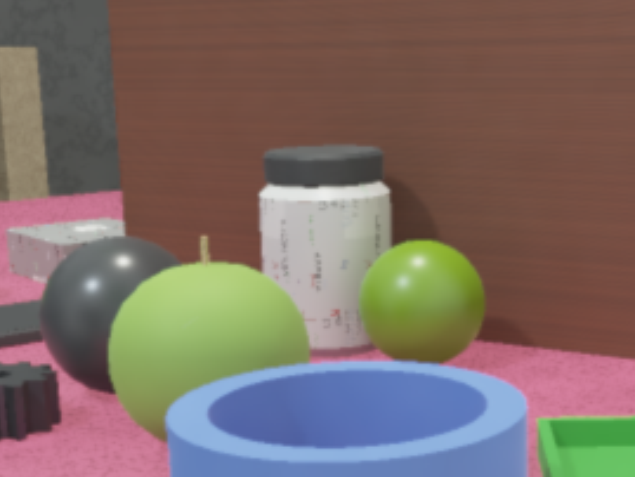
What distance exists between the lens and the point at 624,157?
0.563 metres

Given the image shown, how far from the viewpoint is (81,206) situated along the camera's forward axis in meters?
1.218

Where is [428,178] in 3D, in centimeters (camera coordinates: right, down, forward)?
(5.4, -2.9, 62.6)

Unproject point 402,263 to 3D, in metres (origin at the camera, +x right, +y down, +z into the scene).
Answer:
(0.037, 0.011, 0.556)

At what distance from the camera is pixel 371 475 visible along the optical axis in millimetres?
300

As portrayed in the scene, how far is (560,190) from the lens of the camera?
1.915 feet

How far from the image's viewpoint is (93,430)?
50.0 cm

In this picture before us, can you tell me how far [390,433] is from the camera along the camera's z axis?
385 mm

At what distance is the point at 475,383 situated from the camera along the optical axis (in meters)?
0.363

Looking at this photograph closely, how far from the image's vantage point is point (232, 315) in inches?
17.38

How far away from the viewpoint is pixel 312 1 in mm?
653

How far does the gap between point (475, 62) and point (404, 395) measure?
0.260 metres

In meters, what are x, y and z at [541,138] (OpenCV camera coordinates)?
(0.103, -0.046, 0.586)
